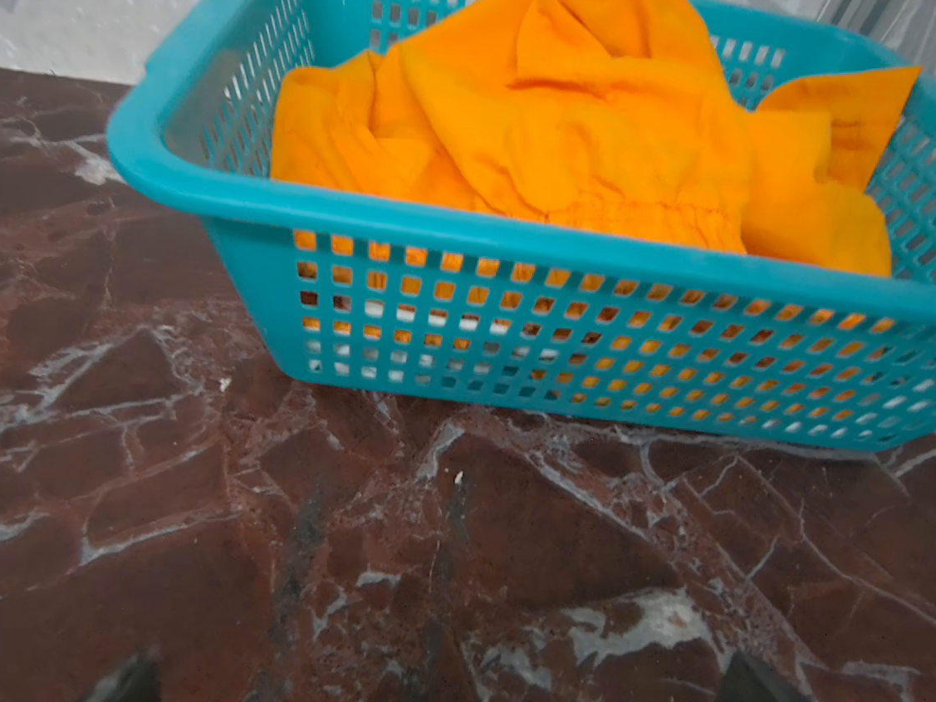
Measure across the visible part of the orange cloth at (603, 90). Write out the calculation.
Real size ≈ 28.8 cm
Endpoints: (365, 52), (890, 137)
Size in the image = √((890 - 365)² + (137 - 52)²) = 532 px
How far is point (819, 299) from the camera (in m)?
0.151
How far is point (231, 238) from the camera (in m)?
0.161
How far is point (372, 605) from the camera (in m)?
0.183
